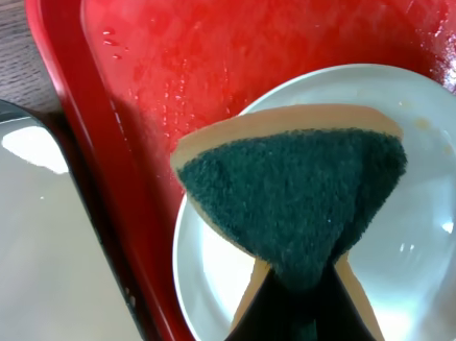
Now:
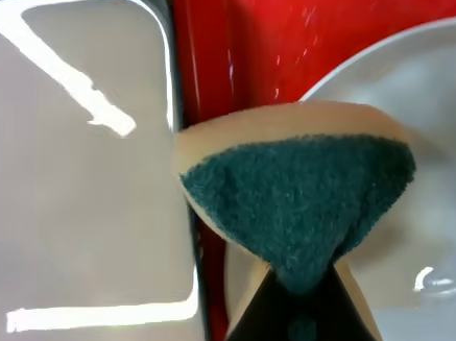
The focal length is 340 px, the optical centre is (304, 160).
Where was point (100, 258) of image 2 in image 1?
[66, 321]
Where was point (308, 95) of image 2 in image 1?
hidden
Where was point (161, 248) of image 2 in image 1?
[113, 301]
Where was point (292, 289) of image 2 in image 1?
on the gripper
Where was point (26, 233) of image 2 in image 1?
out of view
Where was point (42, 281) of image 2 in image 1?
out of view
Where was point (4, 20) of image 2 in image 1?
out of view
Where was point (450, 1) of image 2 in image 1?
[287, 65]
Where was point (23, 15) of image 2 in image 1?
out of view
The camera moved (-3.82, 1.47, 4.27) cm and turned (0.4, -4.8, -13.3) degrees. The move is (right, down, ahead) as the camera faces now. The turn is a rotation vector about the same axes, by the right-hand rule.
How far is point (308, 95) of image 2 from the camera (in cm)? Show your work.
In image 1: hidden, so can't triangulate
Estimated depth ≈ 12.5 cm
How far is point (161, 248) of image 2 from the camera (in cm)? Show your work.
In image 1: (113, 301)
Lens distortion: small
Corrected for the turn = (113, 301) rotated by (-0.4, 4.8, 13.3) degrees = (122, 255)
Shift in x = 122 - 161 = -39 px
Pixels from centre = 122 - 304 = -182 px
Depth = (focal length · move right - pixels from centre · move ahead) / shift = (340 · (-3.82) - (-182) · 4.27) / (-39) = (-1298.8 - (-777.14)) / (-39) = -521.66 / (-39) = 13.4 cm
